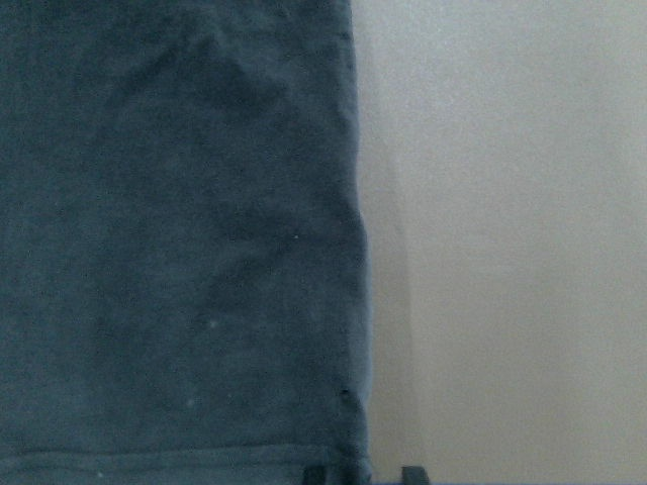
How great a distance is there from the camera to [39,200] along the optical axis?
185 mm

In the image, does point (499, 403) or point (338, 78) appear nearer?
point (499, 403)

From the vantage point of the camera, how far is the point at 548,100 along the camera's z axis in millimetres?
185

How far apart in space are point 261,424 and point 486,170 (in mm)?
125

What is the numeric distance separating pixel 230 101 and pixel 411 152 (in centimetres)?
7.5

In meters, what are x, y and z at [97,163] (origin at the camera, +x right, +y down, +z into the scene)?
(-0.091, -0.031, 0.186)

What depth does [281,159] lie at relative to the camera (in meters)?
0.179

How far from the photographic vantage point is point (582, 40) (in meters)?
0.189

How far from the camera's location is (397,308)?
0.172 meters

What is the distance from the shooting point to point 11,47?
0.197 m

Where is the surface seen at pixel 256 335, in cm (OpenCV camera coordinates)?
(-2.5, 3.4, 16.8)

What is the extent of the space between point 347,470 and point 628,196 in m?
0.144

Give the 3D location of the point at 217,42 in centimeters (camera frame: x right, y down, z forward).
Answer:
(-4.4, -8.1, 19.1)

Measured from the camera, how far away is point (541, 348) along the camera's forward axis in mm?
168

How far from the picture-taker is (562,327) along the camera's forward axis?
0.169 m

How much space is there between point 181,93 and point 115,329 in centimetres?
9.6

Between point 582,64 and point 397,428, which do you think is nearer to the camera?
point 397,428

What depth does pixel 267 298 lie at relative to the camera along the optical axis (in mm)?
170

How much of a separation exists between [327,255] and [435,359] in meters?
0.054

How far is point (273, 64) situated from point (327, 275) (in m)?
0.088

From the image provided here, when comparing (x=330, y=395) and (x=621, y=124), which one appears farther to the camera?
(x=621, y=124)
